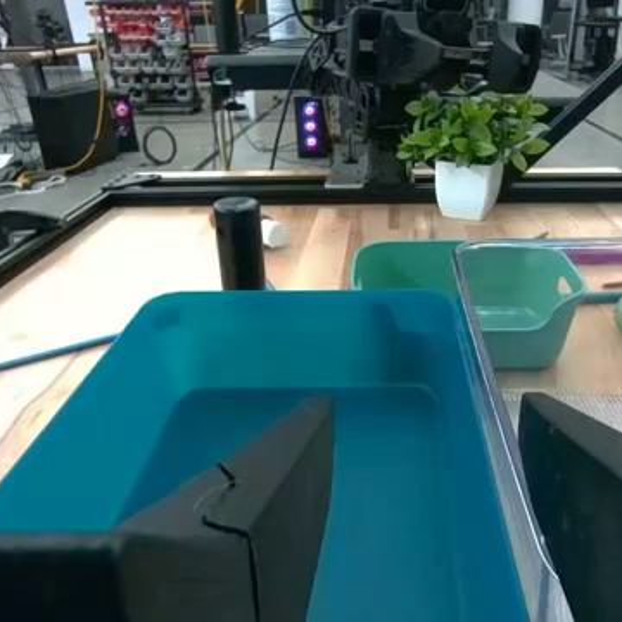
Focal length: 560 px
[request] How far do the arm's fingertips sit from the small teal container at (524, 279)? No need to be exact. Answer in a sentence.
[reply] The fingertips are 0.36 metres from the small teal container at (524, 279).
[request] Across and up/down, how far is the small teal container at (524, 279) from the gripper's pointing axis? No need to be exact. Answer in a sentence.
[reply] In the gripper frame, pointing the fingers straight at the small teal container at (524, 279) calls for a shift of 0.10 metres right and 0.07 metres down.
